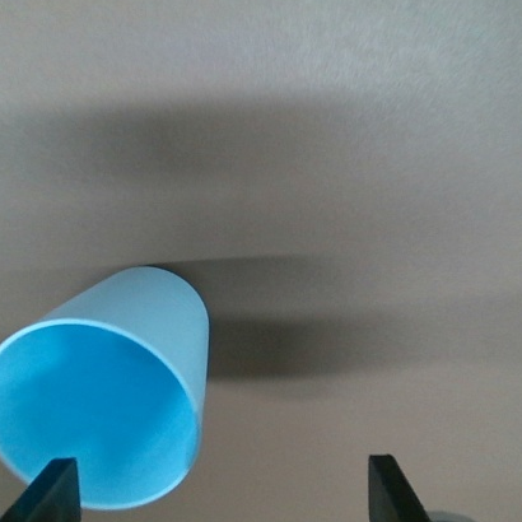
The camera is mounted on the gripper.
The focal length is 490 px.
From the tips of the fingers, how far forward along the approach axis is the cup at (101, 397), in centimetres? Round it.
5 centimetres.
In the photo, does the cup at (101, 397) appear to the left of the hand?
Yes.
